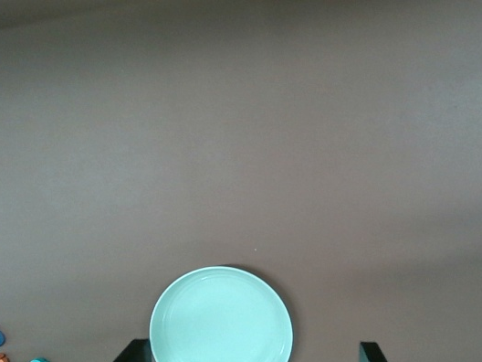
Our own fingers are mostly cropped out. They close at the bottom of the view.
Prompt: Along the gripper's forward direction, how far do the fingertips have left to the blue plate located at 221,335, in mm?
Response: Around 332 millimeters to go.

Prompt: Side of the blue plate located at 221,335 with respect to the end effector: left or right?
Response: Going by the photo, left.

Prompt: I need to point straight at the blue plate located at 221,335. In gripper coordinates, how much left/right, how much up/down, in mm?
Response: It's 73 millimeters left and 146 millimeters down.

